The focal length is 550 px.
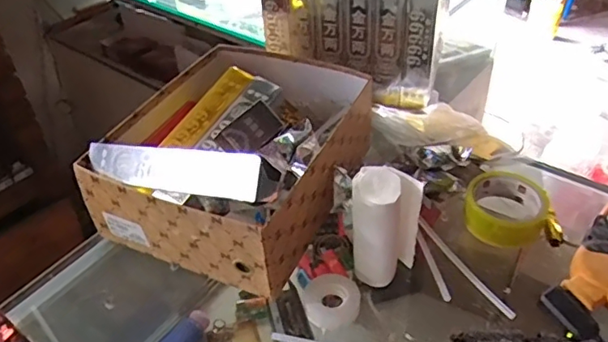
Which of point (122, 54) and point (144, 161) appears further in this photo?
point (122, 54)

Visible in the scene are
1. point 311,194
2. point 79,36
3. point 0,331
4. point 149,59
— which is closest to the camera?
point 0,331

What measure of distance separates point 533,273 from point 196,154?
0.469 metres

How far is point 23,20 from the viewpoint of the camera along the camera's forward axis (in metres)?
1.497

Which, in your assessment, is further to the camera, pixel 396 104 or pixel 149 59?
pixel 149 59

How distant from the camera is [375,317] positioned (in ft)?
2.704

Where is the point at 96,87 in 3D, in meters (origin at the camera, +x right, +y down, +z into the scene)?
(-0.580, -0.235, 1.544)

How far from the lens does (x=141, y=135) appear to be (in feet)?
2.150

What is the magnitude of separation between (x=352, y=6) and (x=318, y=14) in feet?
0.171

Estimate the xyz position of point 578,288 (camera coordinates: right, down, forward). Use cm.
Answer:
(27.7, 11.9, 55.7)

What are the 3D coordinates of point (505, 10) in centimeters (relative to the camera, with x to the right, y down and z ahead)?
(83.7, -66.5, 229.1)

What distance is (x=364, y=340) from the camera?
80.7cm

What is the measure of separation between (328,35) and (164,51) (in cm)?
65.5

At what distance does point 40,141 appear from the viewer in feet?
4.451

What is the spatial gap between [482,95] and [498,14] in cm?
113.4

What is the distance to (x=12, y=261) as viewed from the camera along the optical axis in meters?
1.364

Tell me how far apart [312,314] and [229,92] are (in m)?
0.286

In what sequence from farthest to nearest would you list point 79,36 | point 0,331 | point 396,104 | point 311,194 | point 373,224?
point 79,36, point 396,104, point 311,194, point 373,224, point 0,331

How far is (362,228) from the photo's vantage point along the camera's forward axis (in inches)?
21.44

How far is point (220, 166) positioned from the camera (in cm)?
51.0

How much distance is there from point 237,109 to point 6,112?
2.884 feet

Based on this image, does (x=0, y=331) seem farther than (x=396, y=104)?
No

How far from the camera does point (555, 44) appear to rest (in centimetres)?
233.9
